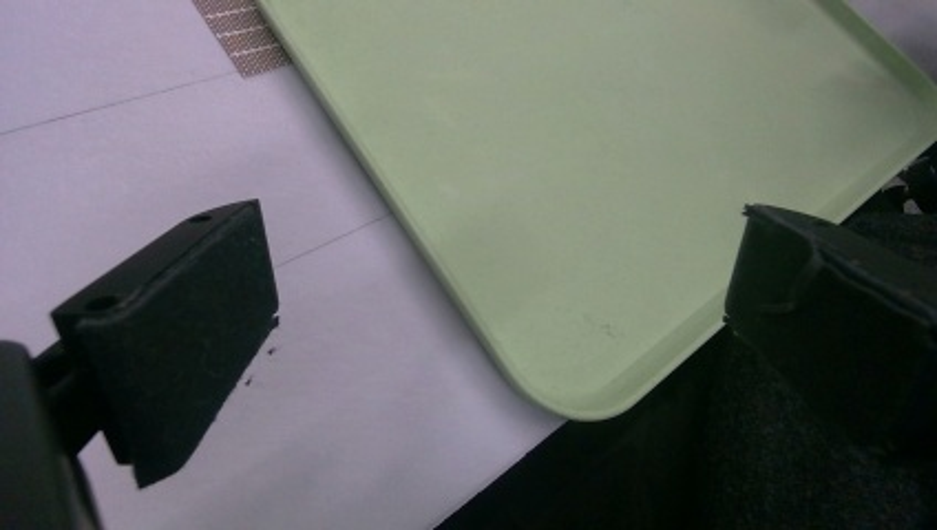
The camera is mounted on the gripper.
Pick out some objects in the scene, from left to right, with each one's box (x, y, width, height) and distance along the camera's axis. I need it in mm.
1. brown woven placemat: [192, 0, 97, 77]; 219 mm
2. green tray: [261, 0, 676, 420]; 228 mm

